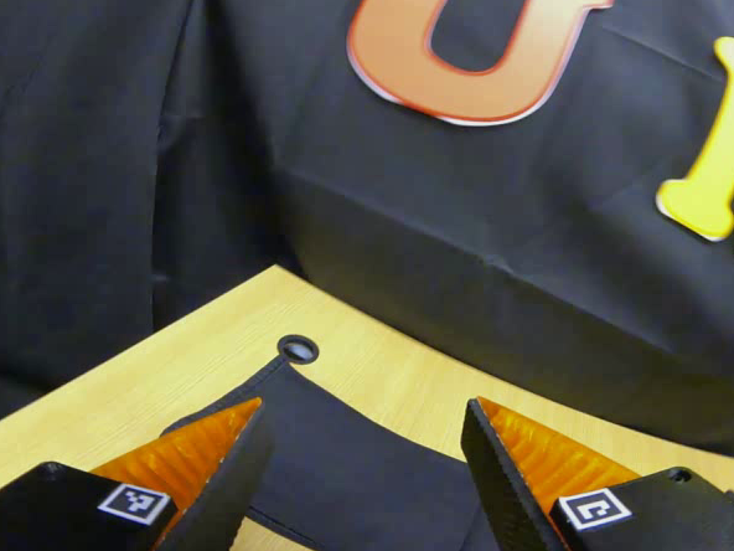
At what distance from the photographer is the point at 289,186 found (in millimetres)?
542

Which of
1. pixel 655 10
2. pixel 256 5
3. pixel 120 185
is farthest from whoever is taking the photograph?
pixel 120 185

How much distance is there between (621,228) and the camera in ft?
1.292

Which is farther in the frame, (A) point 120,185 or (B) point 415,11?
(A) point 120,185

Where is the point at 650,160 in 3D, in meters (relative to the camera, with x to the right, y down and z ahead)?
(0.321, -0.143, 0.348)

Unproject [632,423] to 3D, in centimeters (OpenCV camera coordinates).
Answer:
(43.1, 28.7, 50.4)

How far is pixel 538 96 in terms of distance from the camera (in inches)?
14.77

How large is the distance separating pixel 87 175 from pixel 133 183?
0.089m

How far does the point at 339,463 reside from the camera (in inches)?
14.33

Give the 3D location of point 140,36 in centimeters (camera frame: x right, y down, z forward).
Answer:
(-36.8, -42.0, 44.4)

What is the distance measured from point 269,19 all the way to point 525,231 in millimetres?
478

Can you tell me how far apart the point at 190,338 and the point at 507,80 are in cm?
51.5

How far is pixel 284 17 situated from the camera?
0.430m

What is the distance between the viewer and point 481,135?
419 mm

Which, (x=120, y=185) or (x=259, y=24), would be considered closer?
(x=259, y=24)

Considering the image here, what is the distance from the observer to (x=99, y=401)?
321mm

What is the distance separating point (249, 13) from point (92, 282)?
2.007 ft

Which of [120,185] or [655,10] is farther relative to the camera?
[120,185]

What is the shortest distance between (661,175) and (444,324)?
1.199 ft

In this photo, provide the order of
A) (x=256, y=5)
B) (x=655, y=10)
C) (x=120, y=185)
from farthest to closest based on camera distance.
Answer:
(x=120, y=185) → (x=256, y=5) → (x=655, y=10)

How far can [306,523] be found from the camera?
0.959 feet

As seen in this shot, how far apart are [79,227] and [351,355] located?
543 mm

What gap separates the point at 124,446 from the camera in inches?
11.53
